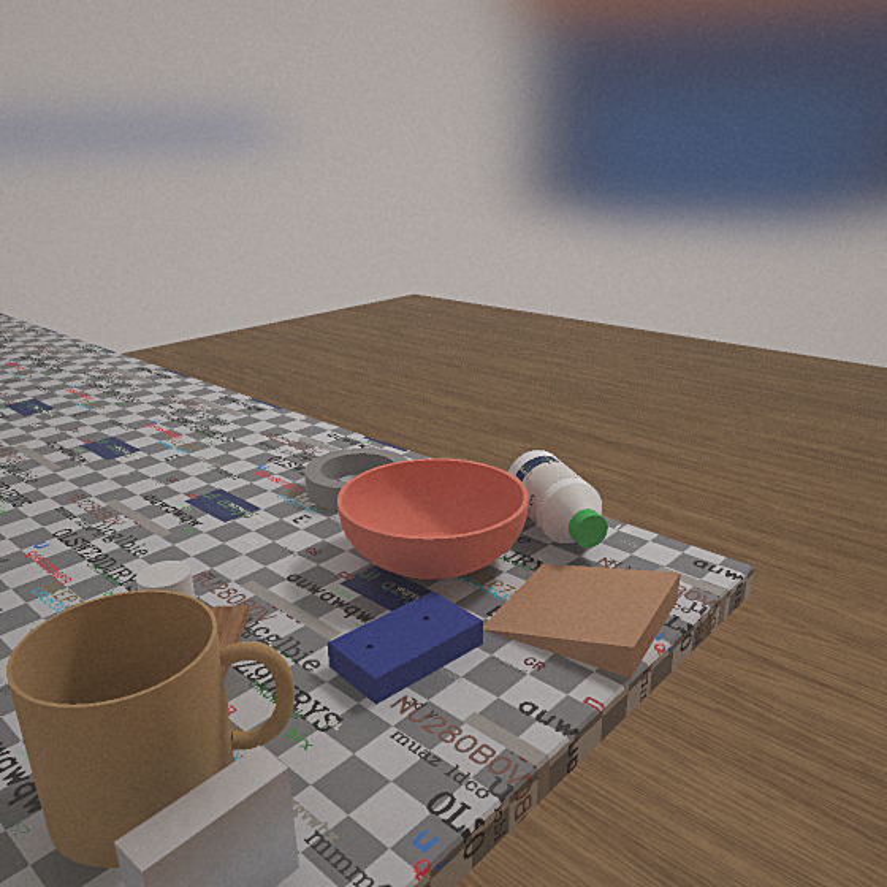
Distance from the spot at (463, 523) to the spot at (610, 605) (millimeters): 179
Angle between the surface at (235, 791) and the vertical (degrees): 90
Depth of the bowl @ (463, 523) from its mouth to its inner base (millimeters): 55
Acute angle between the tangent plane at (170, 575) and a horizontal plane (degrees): 1
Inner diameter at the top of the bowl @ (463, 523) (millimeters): 150
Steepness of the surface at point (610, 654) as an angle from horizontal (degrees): 90
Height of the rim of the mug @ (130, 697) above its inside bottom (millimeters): 95
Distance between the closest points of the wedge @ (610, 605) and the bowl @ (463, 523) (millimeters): 29
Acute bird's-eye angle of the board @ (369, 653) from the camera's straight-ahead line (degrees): 49
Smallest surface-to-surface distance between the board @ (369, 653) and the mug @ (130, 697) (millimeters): 66
